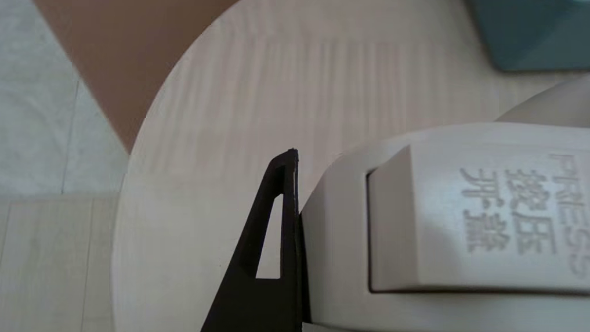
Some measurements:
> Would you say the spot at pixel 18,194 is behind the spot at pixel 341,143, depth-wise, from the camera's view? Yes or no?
Yes.
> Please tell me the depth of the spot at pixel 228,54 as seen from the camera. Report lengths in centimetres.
32.0
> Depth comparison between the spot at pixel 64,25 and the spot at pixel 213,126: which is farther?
spot at pixel 64,25
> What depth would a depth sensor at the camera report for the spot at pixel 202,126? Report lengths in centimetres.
28.9
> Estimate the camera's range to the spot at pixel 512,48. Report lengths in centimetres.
33.4
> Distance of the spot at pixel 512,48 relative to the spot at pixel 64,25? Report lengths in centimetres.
51.6
